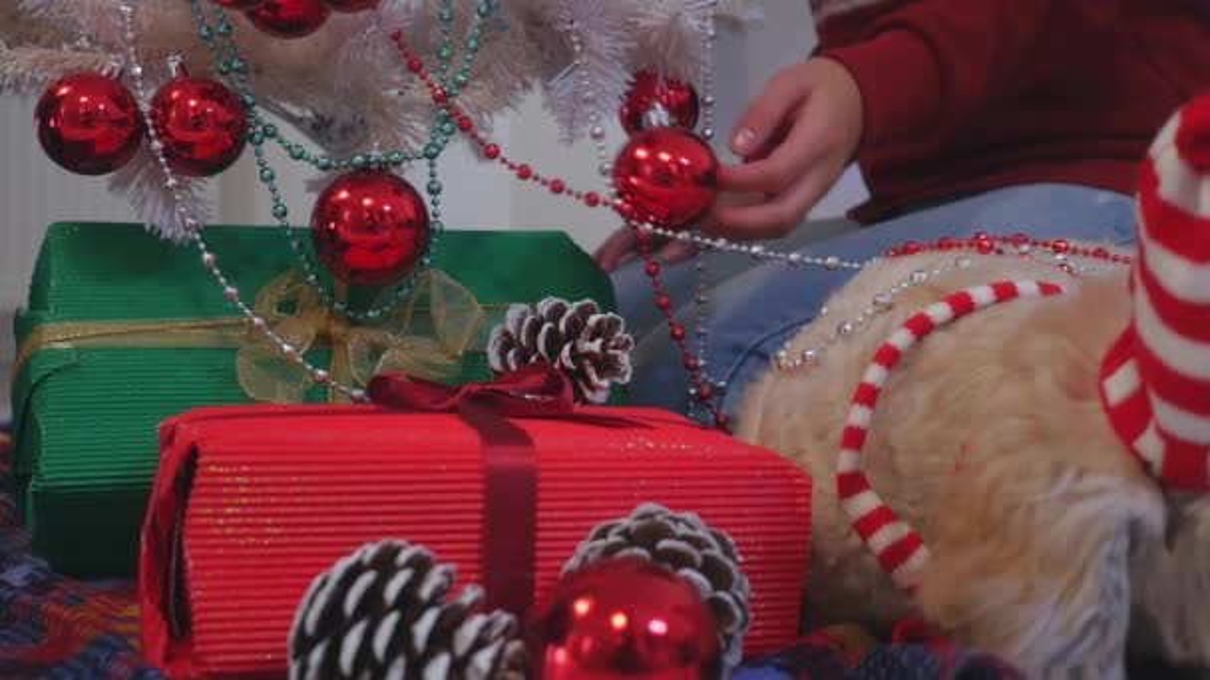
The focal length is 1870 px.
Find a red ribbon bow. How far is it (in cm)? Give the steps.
Pixel: (496, 462)
Edges: (478, 384), (528, 609)
Span in pixels = sqrt((528 - 478)**2 + (609 - 384)**2) = 230 px
True span ~ 10.3 cm
Distance from the camera = focal length * true span / span in pixels = 1870 * 10.3 / 230 = 83.7 cm
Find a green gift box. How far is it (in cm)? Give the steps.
Pixel: (180, 360)
Edges: (18, 420), (562, 235)
Span in pixels = sqrt((562 - 18)**2 + (420 - 235)**2) = 575 px
True span ~ 31.7 cm
Distance from the camera = focal length * true span / span in pixels = 1870 * 31.7 / 575 = 103.1 cm
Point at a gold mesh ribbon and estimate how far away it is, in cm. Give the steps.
Pixel: (305, 329)
Edges: (22, 344), (476, 333)
Span in pixels = sqrt((476 - 22)**2 + (344 - 333)**2) = 454 px
True span ~ 26.2 cm
Distance from the camera = focal length * true span / span in pixels = 1870 * 26.2 / 454 = 107.9 cm
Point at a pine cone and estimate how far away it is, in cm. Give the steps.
Pixel: (683, 559)
Edges: (607, 521), (751, 617)
Span in pixels = sqrt((751 - 607)**2 + (617 - 521)**2) = 173 px
True span ~ 7.3 cm
Distance from the camera = focal length * true span / span in pixels = 1870 * 7.3 / 173 = 78.9 cm
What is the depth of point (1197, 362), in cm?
72.6
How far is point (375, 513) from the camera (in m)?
0.823
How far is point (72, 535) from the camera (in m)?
1.006
